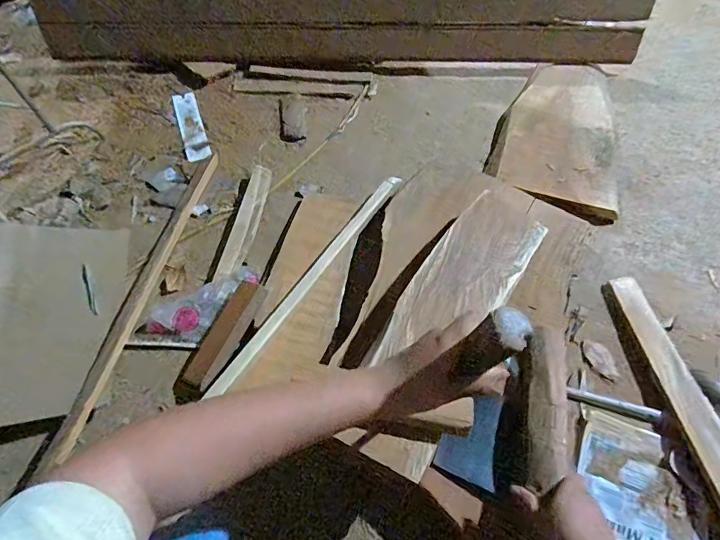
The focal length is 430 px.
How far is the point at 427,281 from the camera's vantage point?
619 mm

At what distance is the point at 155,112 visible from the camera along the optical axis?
101.3cm

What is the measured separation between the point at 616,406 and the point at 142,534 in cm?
64.4

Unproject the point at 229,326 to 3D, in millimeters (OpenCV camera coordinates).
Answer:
(-215, 93, 698)

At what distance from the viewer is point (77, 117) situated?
40.02 inches

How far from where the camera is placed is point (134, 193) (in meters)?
0.884

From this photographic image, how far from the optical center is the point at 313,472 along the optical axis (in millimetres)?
614

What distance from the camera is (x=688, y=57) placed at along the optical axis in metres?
1.092

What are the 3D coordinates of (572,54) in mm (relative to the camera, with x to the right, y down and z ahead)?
(526, -534, 1051)

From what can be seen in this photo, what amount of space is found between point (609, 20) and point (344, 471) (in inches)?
44.84

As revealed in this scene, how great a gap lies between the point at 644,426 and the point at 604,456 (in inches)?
3.04

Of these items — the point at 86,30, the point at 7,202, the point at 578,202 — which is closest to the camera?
the point at 578,202

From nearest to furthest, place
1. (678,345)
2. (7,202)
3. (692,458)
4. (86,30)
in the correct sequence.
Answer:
(692,458) < (678,345) < (7,202) < (86,30)

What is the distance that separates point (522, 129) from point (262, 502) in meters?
0.851

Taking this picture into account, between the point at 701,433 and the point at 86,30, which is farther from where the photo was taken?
the point at 86,30

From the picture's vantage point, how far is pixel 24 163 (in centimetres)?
94.3

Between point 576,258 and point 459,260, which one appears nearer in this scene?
point 459,260

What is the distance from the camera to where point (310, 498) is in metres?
0.604

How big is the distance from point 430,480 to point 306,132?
738 mm

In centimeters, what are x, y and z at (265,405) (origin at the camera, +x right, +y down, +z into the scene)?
(-7.5, 10.8, 33.9)

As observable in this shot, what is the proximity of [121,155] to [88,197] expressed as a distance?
4.80 inches

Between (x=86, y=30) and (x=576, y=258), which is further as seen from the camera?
(x=86, y=30)

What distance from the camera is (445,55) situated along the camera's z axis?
3.523ft
